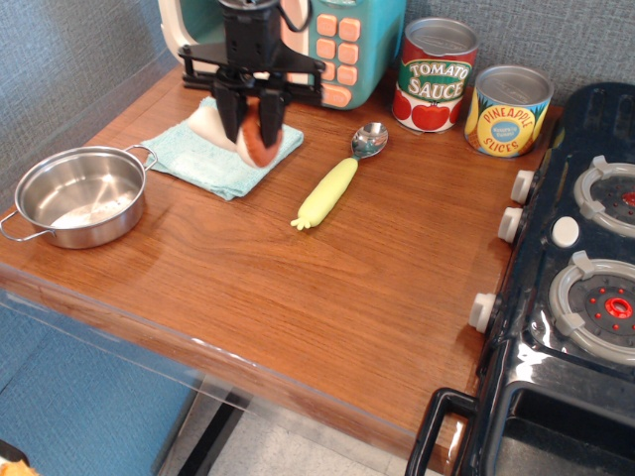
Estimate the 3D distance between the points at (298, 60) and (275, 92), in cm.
2.7
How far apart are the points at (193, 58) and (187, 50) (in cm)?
0.9
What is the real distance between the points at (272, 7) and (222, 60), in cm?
5.5
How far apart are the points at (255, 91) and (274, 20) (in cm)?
5.1
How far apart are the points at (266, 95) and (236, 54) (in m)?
0.034
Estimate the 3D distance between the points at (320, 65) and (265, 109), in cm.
4.9
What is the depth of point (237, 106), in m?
0.439
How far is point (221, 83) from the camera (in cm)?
41.6
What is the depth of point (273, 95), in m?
0.414
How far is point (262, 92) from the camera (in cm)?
42.6
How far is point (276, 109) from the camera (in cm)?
42.2
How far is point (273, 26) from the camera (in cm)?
39.9
